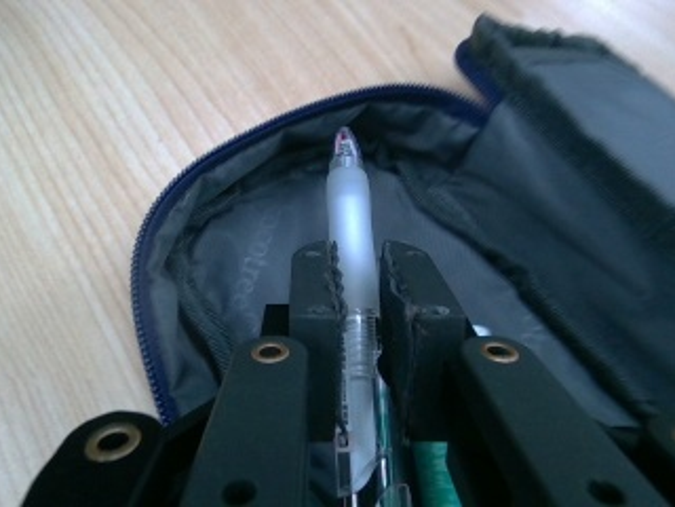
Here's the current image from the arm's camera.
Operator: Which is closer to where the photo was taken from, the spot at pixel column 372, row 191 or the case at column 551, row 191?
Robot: I'd say the case at column 551, row 191.
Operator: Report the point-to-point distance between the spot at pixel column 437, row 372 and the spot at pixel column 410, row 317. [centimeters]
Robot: I'd say 1.0 cm.
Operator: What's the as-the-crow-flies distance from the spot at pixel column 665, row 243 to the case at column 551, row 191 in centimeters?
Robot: Around 3.2 cm.
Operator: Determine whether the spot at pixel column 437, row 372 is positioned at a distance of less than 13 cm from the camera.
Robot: yes
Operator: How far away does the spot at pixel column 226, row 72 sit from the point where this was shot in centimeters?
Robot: Estimated at 19.7 cm.
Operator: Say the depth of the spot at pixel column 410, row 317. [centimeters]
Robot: The camera is 7.8 cm from the spot at pixel column 410, row 317.
